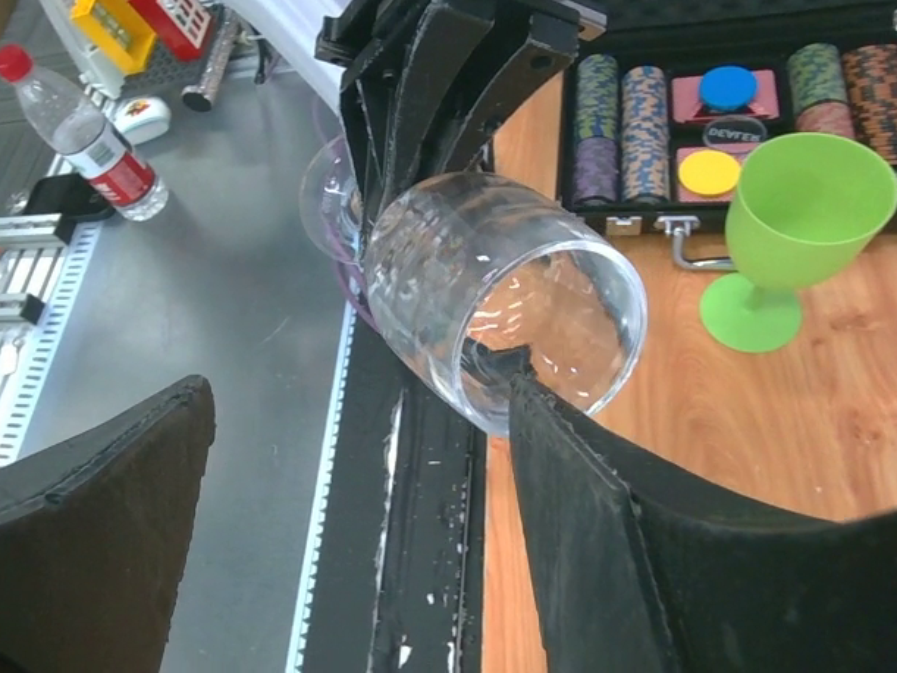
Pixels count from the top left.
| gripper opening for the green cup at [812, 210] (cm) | 8.2 |
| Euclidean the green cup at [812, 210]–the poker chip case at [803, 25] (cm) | 28.1 |
